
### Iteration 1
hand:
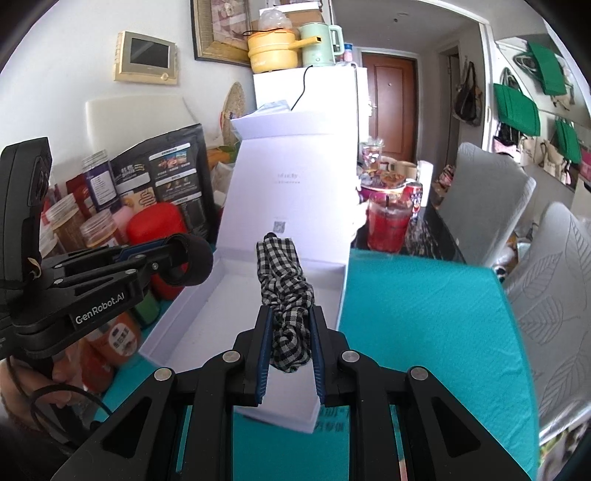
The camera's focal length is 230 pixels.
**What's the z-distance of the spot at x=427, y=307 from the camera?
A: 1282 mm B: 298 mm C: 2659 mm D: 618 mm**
B

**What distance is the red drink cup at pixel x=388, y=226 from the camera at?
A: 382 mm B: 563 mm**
A

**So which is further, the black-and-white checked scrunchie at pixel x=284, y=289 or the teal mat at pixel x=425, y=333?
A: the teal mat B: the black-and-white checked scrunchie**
A

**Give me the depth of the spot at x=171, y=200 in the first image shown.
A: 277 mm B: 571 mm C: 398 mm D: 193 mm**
C

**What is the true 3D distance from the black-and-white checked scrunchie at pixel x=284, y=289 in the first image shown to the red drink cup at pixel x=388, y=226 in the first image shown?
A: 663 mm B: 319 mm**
B


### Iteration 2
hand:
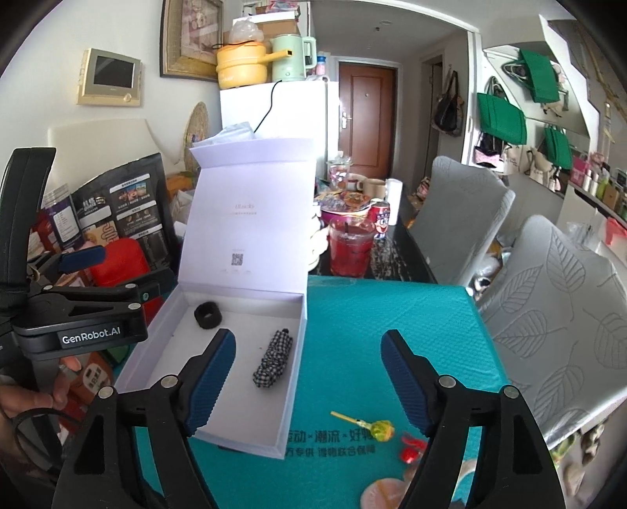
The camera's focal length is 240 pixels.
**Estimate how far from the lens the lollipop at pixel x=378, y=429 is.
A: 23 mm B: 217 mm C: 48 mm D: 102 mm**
B

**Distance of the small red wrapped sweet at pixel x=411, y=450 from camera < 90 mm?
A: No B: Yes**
A

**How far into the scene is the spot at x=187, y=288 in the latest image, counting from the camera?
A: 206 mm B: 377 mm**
B

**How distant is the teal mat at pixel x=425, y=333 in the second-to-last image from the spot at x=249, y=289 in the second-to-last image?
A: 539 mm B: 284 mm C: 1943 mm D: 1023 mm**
B


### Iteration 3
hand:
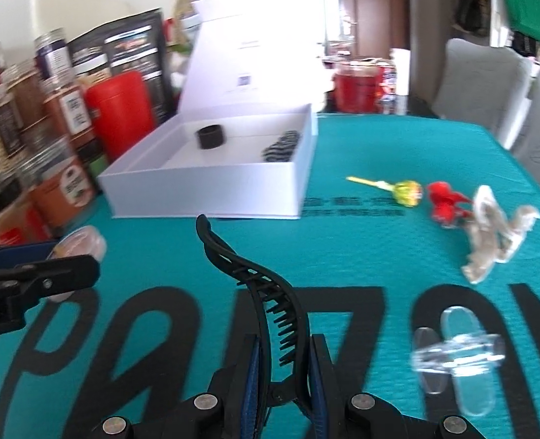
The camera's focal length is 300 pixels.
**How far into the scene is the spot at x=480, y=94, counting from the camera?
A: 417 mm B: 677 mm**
B

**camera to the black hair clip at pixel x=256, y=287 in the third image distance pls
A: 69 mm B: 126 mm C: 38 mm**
B

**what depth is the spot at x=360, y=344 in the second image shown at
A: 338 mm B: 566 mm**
A

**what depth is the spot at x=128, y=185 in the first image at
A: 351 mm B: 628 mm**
A

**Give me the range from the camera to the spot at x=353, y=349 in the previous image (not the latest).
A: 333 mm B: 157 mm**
A

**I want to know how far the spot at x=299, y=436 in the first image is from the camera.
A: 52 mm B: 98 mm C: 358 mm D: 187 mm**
D

